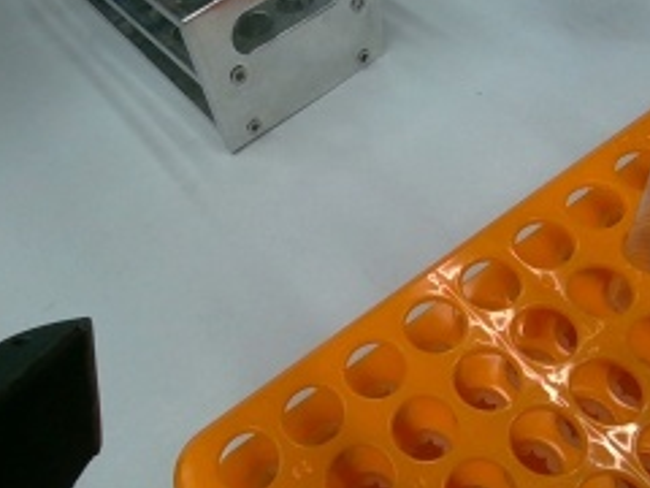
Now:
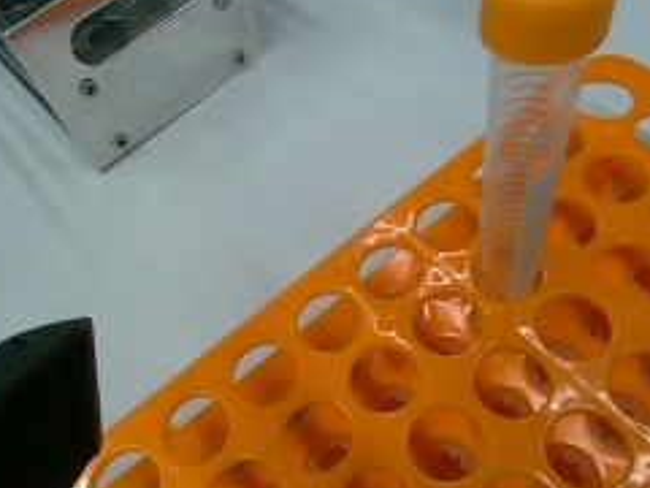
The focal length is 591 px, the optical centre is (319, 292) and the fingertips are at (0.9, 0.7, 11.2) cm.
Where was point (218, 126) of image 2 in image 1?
[341, 117]
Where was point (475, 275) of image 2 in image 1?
[625, 249]
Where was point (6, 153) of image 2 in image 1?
[142, 132]
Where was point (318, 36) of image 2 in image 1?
[434, 41]
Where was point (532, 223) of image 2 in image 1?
out of view
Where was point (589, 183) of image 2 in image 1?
out of view
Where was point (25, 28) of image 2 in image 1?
[202, 15]
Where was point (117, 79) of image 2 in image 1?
[262, 68]
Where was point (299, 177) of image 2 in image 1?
[422, 167]
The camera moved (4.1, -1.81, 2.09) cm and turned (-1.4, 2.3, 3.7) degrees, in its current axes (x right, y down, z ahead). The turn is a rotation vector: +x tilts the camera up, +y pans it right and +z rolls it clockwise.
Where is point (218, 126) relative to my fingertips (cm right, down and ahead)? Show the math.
Same point in image 1: (341, 117)
Lens distortion: small
Without the rotation = (341, 117) rotated by (1.4, -2.3, -3.7) degrees = (305, 101)
Parallax in x = 305 - 218 = 87 px
Pixels from centre = 305 - 319 = -14 px
Depth = (focal length · move right - pixels from centre · move ahead) / parallax = (591 · 4.1 - (-14) · 2.09) / 87 = (2423.1 - (-29.26)) / 87 = 2452.36 / 87 = 28.2 cm
Right of the camera = (x - centre x) · depth / focal length = (218 - 319) · 28.2 / 591 = -4.8 cm
Down from the camera = (y - centre y) · depth / focal length = (126 - 292) · 28.2 / 591 = -7.9 cm
From the fingertips = (right, down, depth) - fingertips = (-4.8, -7.9, 28.2) - (0.9, 0.7, 11.2) = (-5.7, -8.6, 17.0) cm
Is that point where the fingertips would close? no
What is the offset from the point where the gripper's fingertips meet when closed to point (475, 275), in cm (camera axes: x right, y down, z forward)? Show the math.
Same point in image 1: (625, 249)
Lens distortion: small
Without the rotation = (625, 249) rotated by (1.4, -2.3, -3.7) degrees = (592, 217)
Parallax in x = 592 - 475 = 117 px
Pixels from centre = 592 - 319 = 273 px
Depth = (focal length · move right - pixels from centre · move ahead) / parallax = (591 · 4.1 - 273 · 2.09) / 117 = (2423.1 - 570.57) / 117 = 1852.53 / 117 = 15.8 cm
Right of the camera = (x - centre x) · depth / focal length = (475 - 319) · 15.8 / 591 = 4.2 cm
Down from the camera = (y - centre y) · depth / focal length = (275 - 292) · 15.8 / 591 = -0.5 cm
From the fingertips = (right, down, depth) - fingertips = (4.2, -0.5, 15.8) - (0.9, 0.7, 11.2) = (3.3, -1.2, 4.6) cm
Is that point where the fingertips would close? no
